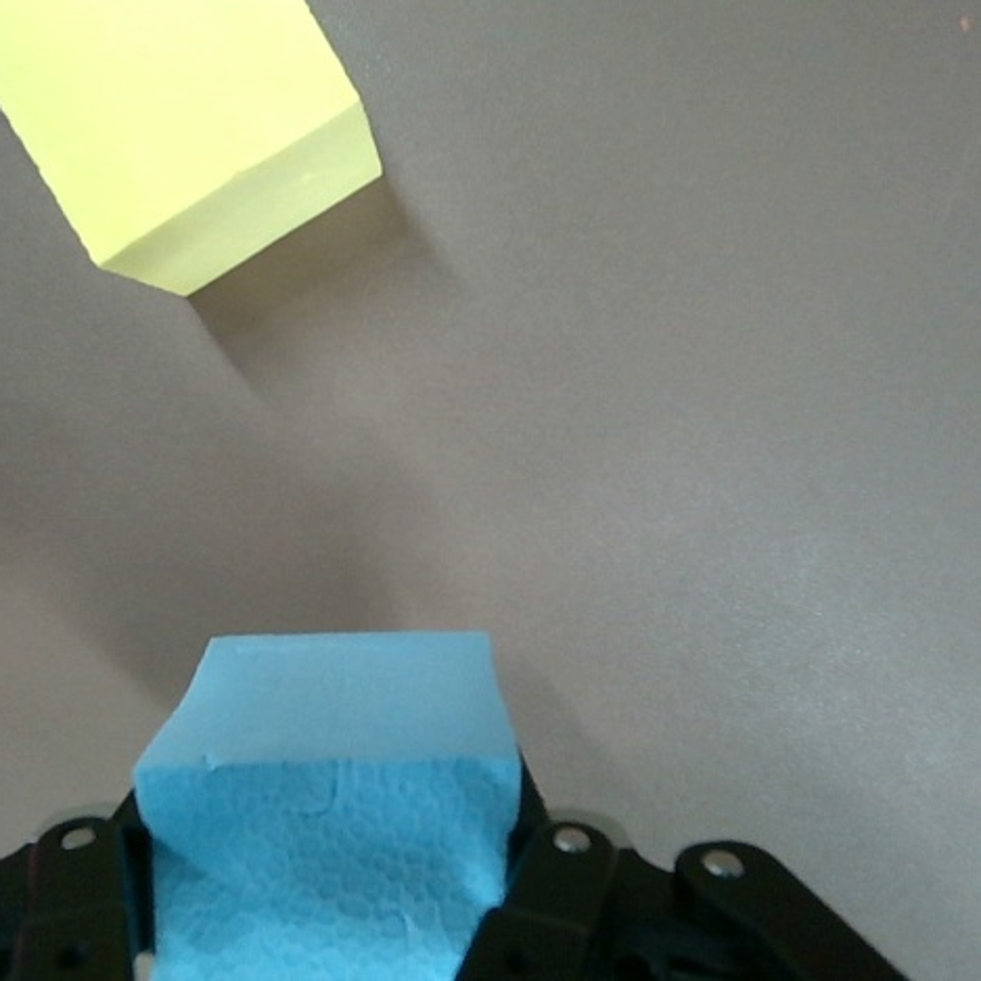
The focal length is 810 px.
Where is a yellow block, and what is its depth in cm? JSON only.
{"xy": [187, 113], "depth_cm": 15.4}
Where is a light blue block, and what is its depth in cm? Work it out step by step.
Location: (327, 787)
Edge pixels: (141, 806), (517, 806)
Apparent size = 517 - 141 = 376 px
Actual size ≈ 5.5 cm
Distance from the camera = focal length × actual size / apparent size = 810 × 5.5 / 376 = 11.8 cm
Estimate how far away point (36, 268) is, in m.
0.220
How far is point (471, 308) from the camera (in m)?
0.214
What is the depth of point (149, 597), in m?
0.230
